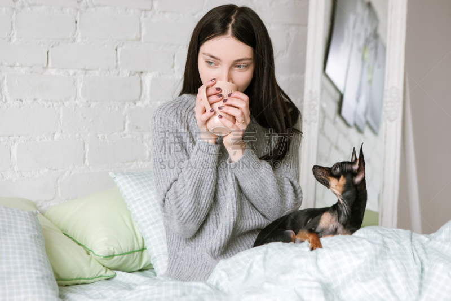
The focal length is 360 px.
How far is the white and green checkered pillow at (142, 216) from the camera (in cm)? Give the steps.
Opposite edges: (115, 172), (163, 275)
Physical size: about 39.0 cm
Apparent size = sqrt((163 - 115)^2 + (275 - 172)^2) = 114 px
Distance from the camera = focal length * physical size / apparent size = 360 * 39.0 / 114 = 123.2 cm
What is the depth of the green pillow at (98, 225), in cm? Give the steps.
Opposite edges: (94, 194), (132, 271)
Physical size: about 29.4 cm
Apparent size = sqrt((132 - 94)^2 + (271 - 194)^2) = 86 px
Distance from the camera = focal length * physical size / apparent size = 360 * 29.4 / 86 = 123.1 cm
